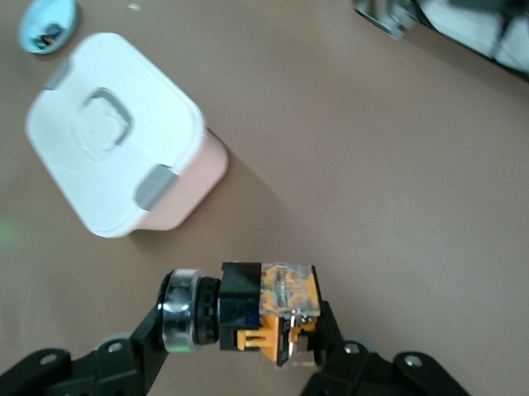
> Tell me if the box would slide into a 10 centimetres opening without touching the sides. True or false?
false
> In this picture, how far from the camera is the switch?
12.3 centimetres
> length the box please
34.1 centimetres
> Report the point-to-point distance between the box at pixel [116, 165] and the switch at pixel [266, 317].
42.0 centimetres
